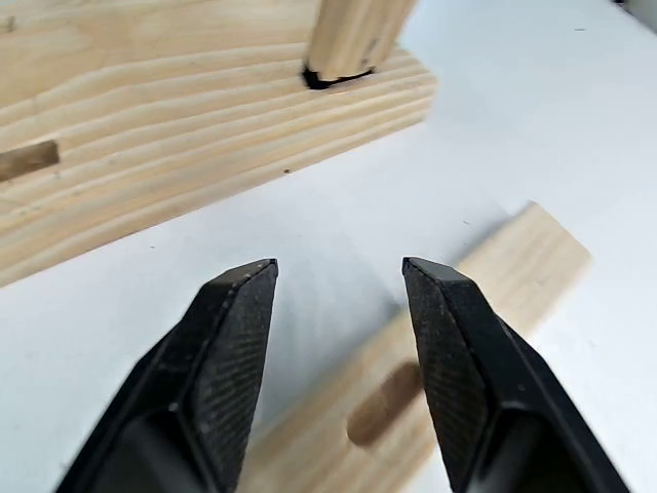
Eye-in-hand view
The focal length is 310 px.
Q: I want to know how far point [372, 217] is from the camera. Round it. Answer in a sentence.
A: It's 16 centimetres away.
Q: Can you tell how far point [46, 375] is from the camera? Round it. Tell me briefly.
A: Somewhere near 10 centimetres.
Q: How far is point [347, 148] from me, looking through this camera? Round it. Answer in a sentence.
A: Its depth is about 18 centimetres.
